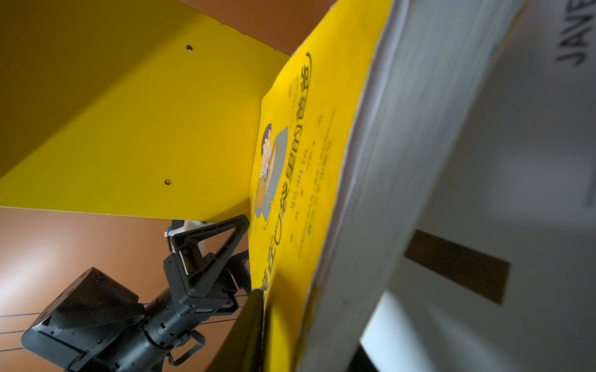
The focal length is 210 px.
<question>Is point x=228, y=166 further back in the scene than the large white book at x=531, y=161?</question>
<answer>Yes</answer>
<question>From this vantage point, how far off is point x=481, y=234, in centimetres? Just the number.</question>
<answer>6.7</answer>
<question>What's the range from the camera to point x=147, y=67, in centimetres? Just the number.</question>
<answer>19.6</answer>
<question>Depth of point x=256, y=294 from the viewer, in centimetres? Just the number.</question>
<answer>8.7</answer>
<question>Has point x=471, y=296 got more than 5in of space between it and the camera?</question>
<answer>No</answer>
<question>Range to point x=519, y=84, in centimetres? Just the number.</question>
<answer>6.3</answer>
